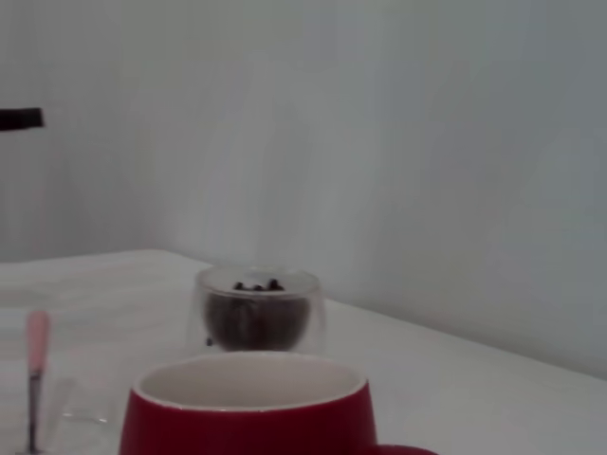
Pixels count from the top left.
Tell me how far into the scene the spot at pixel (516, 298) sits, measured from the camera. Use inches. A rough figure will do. 20 in
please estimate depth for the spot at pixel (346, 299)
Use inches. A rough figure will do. 24 in
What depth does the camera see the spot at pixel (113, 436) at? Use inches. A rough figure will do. 14 in
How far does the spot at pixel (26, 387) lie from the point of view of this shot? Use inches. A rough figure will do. 16 in
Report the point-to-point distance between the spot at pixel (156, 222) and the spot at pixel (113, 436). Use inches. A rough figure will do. 19 in
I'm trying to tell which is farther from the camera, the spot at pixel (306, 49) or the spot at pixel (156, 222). The spot at pixel (156, 222)
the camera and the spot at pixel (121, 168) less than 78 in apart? Yes
